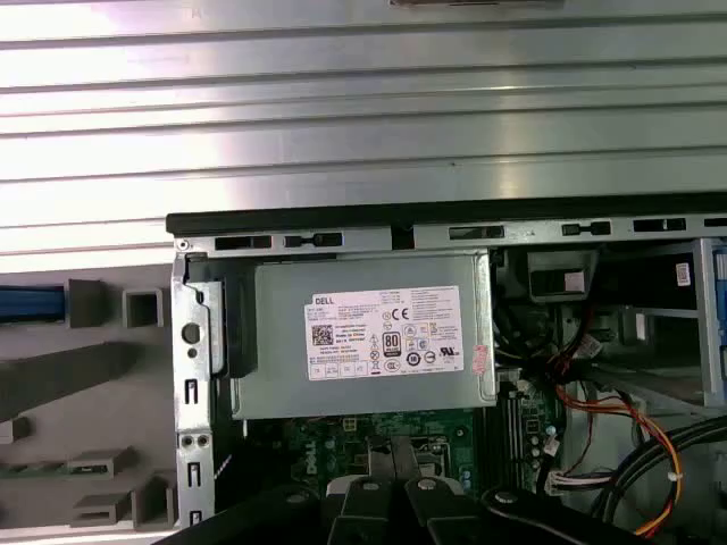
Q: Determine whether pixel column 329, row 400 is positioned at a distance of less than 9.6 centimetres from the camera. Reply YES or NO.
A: NO
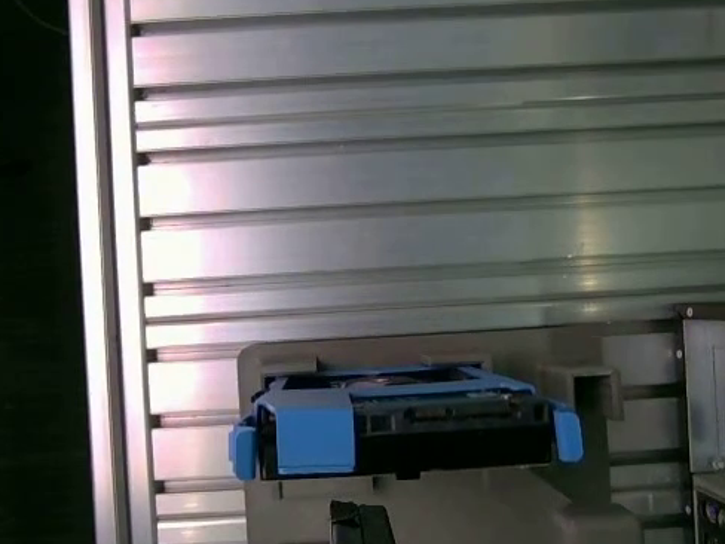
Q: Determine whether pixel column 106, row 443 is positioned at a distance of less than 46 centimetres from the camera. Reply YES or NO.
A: YES
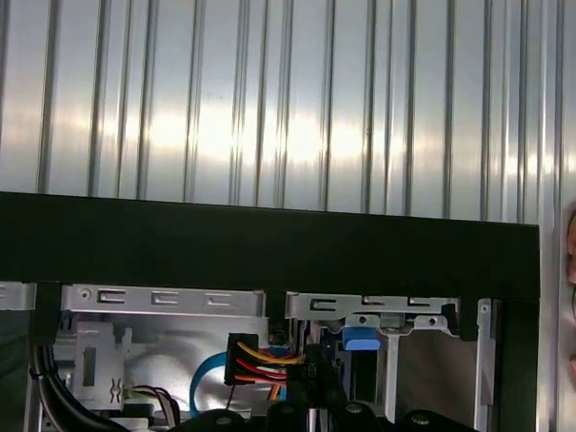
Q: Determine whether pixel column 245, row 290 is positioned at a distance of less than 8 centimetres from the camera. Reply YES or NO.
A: NO
